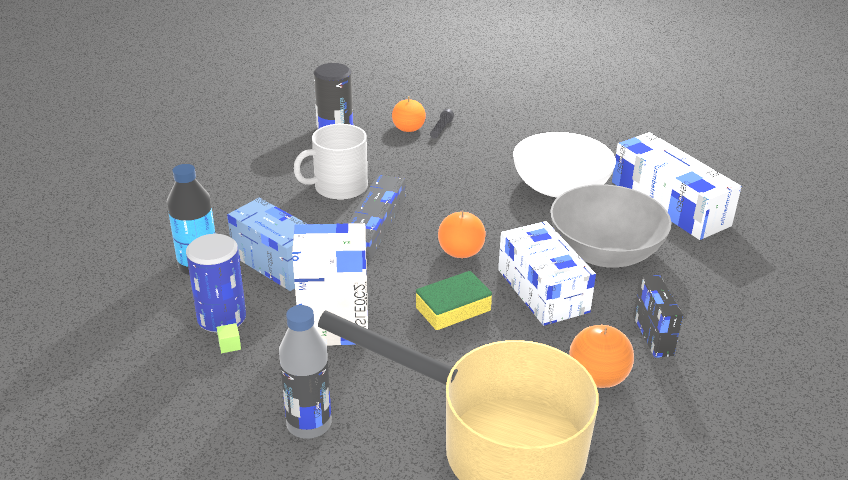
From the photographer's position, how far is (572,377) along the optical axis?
3.639 ft

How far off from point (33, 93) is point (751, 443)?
1.45 metres

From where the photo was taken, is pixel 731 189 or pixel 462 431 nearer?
pixel 462 431

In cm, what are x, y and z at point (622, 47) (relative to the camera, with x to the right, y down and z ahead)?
(42.9, -41.6, 204.4)

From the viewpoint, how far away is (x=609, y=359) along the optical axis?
1.15m

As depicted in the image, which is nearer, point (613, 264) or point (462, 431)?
point (462, 431)

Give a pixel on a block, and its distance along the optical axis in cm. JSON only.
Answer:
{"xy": [228, 338], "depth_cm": 122.7}

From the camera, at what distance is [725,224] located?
4.850 feet

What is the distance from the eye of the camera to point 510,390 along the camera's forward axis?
1.17m

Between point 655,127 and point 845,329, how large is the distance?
586 mm

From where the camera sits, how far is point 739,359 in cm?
124.1

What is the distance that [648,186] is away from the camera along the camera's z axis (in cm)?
152.0

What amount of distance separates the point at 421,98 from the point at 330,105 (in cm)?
24.1

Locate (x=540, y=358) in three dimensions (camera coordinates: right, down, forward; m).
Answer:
(0.139, 0.141, 1.128)

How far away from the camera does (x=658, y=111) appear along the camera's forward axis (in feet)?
5.92

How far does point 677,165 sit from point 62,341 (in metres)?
0.95

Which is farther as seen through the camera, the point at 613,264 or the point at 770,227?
the point at 770,227

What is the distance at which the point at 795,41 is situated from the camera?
6.828 ft

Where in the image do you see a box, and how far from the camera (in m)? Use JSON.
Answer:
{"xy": [265, 239], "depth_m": 1.327}
